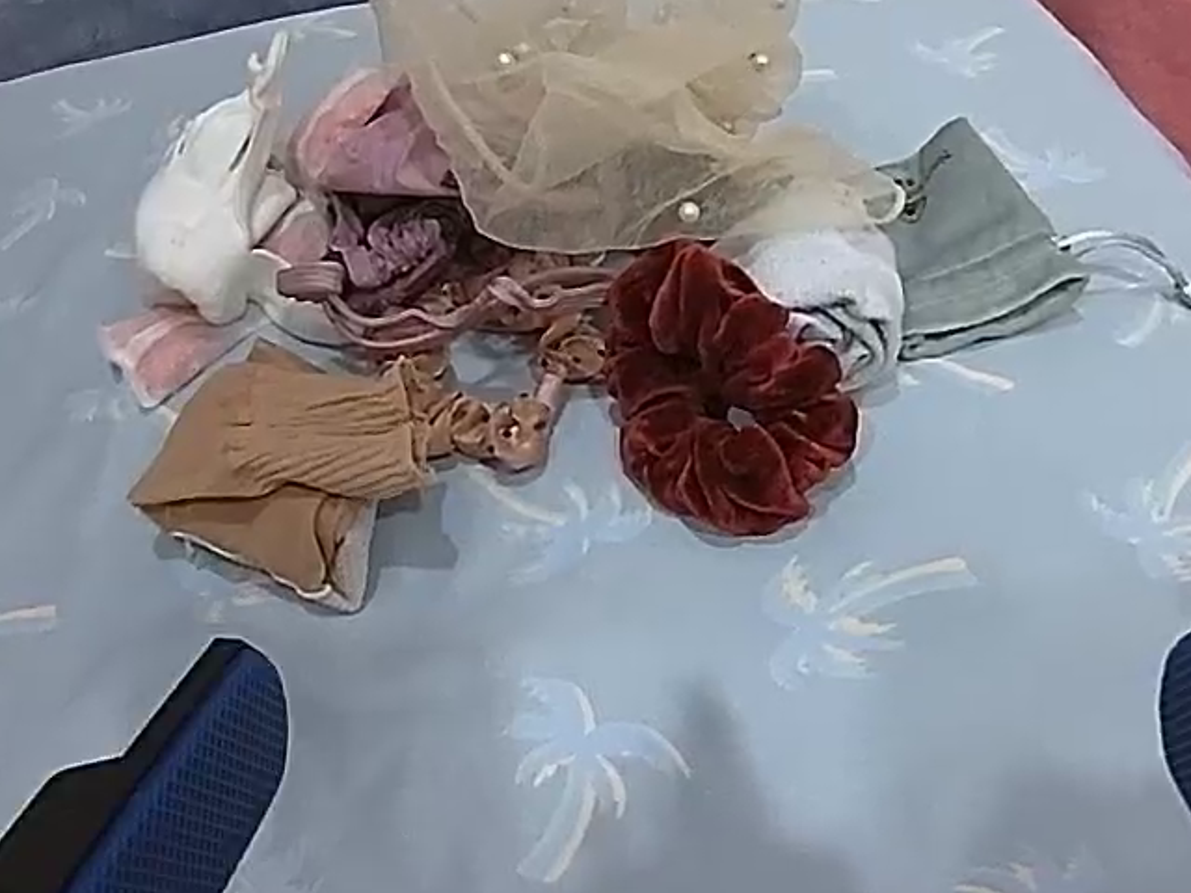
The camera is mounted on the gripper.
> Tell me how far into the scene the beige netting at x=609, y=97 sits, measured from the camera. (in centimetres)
29.7 centimetres
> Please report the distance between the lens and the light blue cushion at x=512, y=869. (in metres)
0.228 metres
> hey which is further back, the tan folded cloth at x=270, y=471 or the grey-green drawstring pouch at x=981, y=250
the grey-green drawstring pouch
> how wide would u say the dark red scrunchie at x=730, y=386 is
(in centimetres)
8.1 centimetres
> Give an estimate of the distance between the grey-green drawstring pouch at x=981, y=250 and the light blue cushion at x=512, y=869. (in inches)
9.2 inches
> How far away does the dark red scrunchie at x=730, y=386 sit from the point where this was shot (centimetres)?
29.6 centimetres
